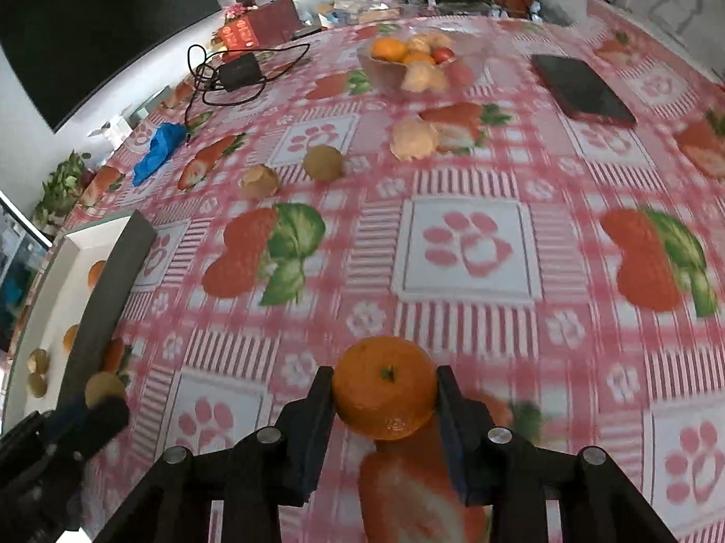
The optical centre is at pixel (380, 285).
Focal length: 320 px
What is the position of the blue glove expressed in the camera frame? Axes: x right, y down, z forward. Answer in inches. (-11.2, -8.2, 12.4)
